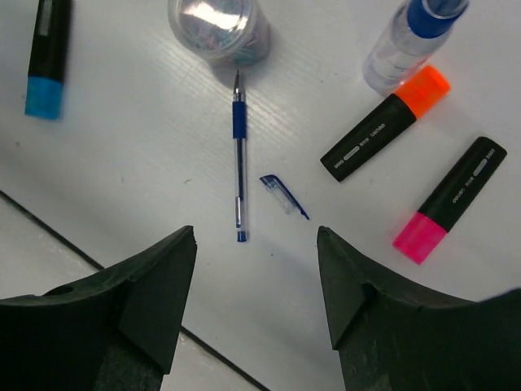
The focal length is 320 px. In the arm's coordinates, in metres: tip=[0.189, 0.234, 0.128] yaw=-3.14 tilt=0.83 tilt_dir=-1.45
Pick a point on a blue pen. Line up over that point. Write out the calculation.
Blue pen: at (239, 162)
Going straight down, the gripper lands at: (279, 209)
Offset right in the image ~ -0.032 m
Offset up in the image ~ 0.038 m
Image right, in the arm's axes = (cos(yaw), sin(yaw)) = (cos(-3.14), sin(-3.14)) = (-1.000, -0.002)
Image up, in the arm's axes = (-sin(yaw), cos(yaw)) = (0.002, -1.000)
Move = offset right * image right + offset up * image up = -0.032 * (-1.000, -0.002) + 0.038 * (0.002, -1.000) = (0.032, -0.038) m
Goal = tip + move = (0.189, 0.234) + (0.032, -0.038) = (0.221, 0.196) m
Distance to move = sqrt(0.032**2 + (-0.038)**2) = 0.050 m
Lined up already (within 0.02 m)? 0.050 >= 0.02, so no
